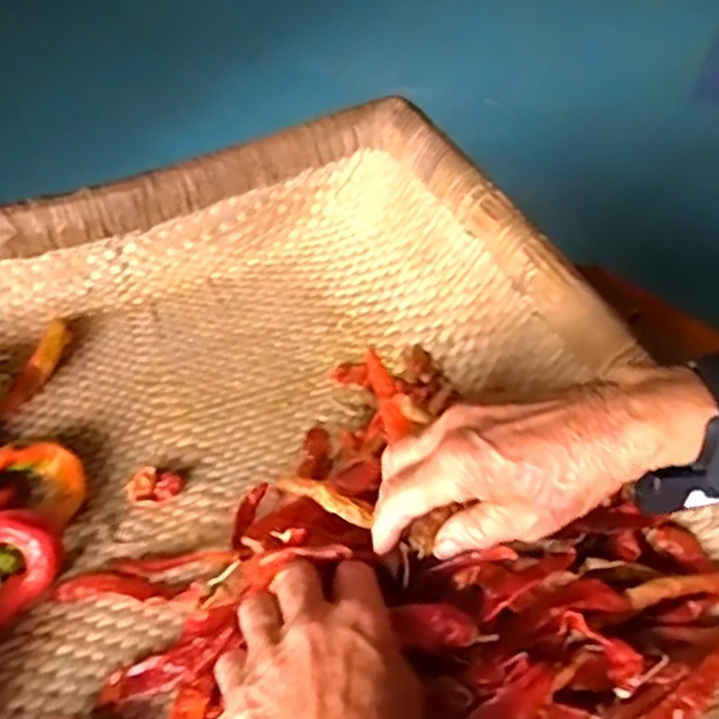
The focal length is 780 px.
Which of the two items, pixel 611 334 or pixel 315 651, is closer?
pixel 315 651

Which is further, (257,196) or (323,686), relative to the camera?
(257,196)

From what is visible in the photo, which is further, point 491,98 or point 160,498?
point 491,98

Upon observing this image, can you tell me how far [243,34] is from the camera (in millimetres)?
2274

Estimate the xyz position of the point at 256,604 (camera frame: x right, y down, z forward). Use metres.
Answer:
(-0.046, 0.114, 0.386)

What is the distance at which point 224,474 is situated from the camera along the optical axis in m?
0.570

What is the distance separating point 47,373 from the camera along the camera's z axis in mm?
666

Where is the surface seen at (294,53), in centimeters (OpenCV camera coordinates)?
(-18.8, -91.4, 226.9)

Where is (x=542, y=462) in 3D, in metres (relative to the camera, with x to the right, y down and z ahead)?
(0.083, 0.045, 0.346)

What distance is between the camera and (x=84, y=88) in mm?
2206

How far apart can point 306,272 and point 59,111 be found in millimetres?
1749

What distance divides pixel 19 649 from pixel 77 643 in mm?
34

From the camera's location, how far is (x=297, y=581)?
1.251 ft

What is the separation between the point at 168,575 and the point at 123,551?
0.040 meters

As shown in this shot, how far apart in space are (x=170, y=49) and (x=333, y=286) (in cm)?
182.4

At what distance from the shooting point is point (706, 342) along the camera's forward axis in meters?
0.763

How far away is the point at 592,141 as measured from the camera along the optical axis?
1.936 m

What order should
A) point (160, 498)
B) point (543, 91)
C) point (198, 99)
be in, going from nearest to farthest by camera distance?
point (160, 498) < point (543, 91) < point (198, 99)

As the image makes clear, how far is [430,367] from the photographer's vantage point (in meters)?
0.631

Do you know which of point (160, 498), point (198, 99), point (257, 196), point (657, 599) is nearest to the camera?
point (657, 599)

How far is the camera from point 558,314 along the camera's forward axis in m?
0.560

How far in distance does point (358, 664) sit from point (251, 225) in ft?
1.595

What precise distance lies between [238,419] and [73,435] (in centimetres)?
12.3
